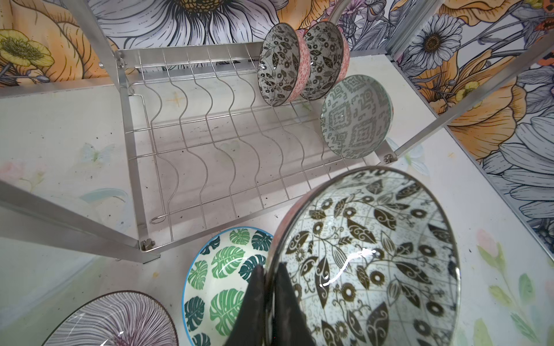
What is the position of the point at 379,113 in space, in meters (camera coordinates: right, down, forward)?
(0.152, -0.069, 0.268)

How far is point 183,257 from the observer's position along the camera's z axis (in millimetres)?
255

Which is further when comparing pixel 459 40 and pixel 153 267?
pixel 459 40

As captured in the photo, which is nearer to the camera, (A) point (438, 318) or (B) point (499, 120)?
(A) point (438, 318)

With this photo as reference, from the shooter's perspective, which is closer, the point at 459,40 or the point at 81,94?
the point at 81,94

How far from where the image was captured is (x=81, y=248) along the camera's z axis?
13.6 centimetres

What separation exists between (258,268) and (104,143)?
33.3cm

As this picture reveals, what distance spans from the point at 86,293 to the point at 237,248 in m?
0.174

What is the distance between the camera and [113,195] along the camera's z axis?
0.269 metres

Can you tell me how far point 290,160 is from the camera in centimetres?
35.0

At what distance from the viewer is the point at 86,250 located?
142 millimetres

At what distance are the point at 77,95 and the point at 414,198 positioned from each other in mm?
473

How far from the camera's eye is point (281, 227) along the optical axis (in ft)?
0.314

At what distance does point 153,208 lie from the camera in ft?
0.895

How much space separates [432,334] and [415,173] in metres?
0.354

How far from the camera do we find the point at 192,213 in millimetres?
280

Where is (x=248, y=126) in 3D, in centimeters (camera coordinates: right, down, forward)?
(-3.9, -7.0, 36.3)

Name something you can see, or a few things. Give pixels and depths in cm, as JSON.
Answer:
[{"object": "black-and-white floral bowl", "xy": [368, 257], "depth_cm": 14.2}]
